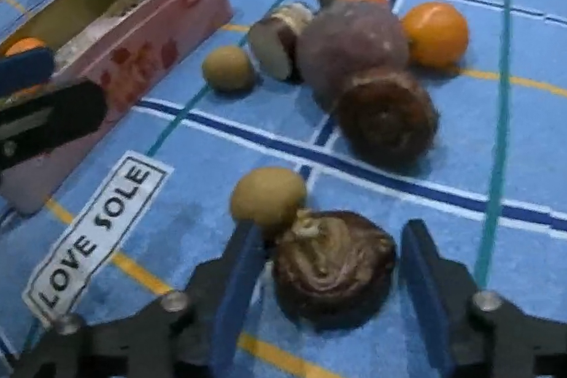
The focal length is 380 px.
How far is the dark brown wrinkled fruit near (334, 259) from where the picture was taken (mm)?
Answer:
The dark brown wrinkled fruit near (334, 259) is at a depth of 108 millimeters.
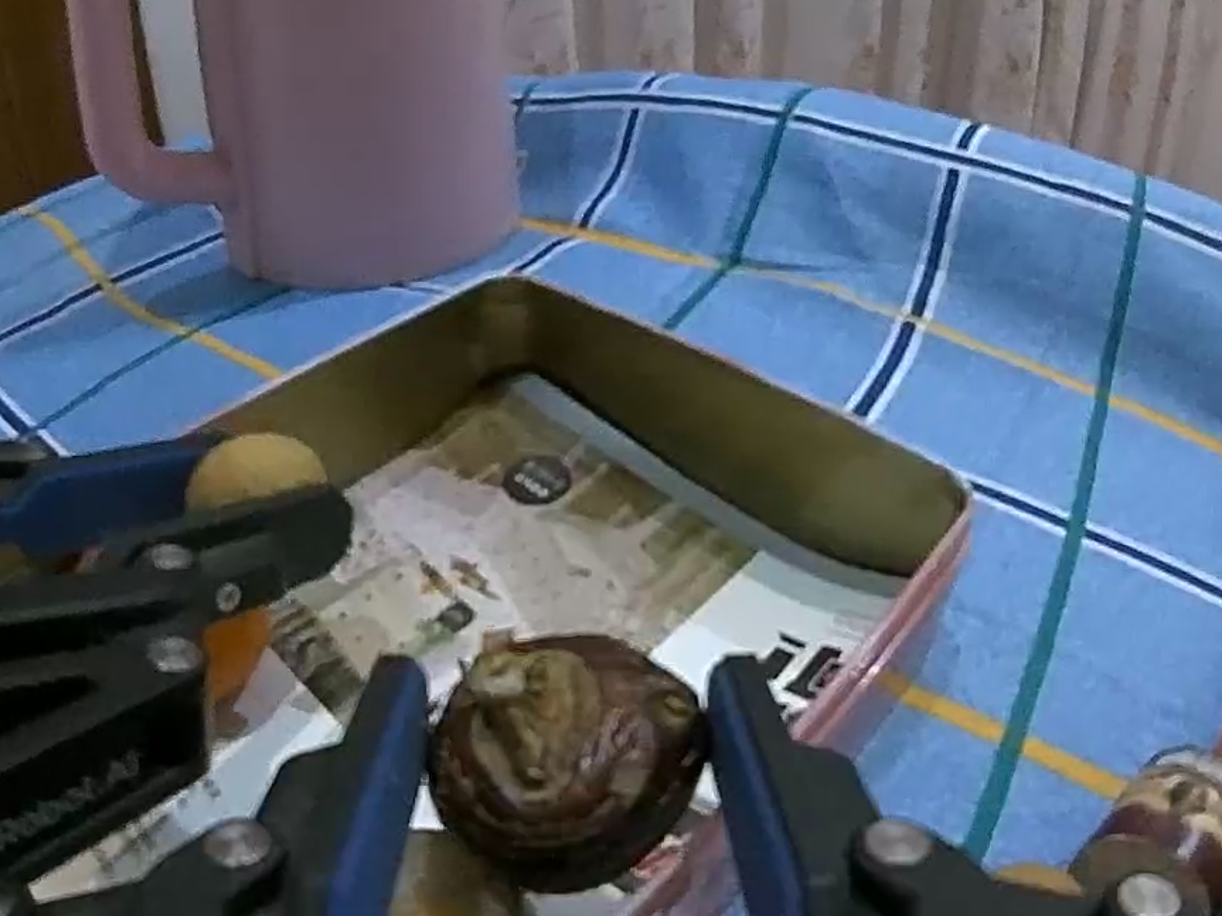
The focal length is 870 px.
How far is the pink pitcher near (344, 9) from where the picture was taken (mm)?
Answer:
The pink pitcher near (344, 9) is at a depth of 287 millimeters.
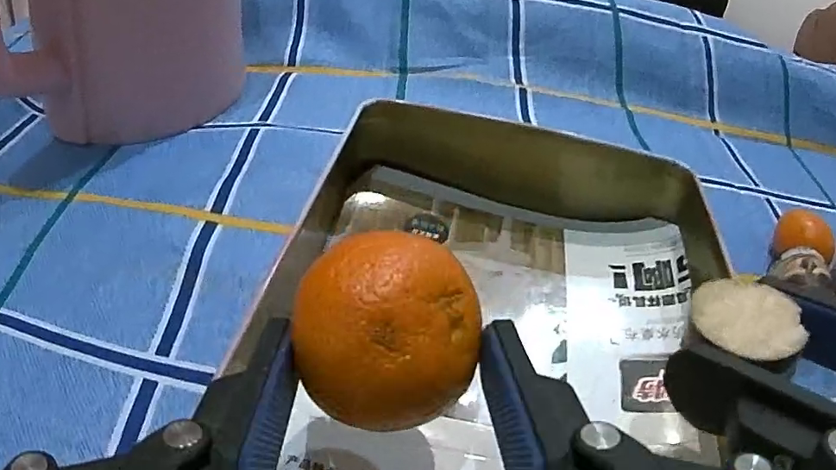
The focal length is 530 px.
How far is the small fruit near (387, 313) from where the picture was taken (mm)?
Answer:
The small fruit near (387, 313) is at a depth of 102 millimeters.
